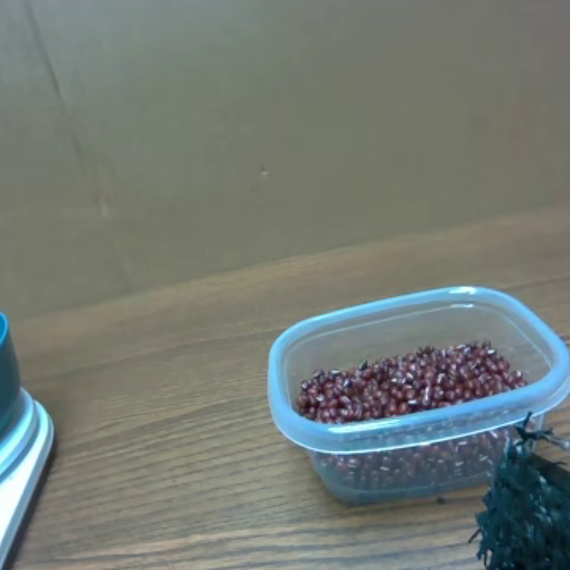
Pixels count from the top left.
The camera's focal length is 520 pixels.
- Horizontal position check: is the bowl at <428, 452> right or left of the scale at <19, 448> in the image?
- right
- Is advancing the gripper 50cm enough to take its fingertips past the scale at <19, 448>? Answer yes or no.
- yes
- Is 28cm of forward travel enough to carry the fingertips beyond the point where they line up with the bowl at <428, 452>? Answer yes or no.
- yes
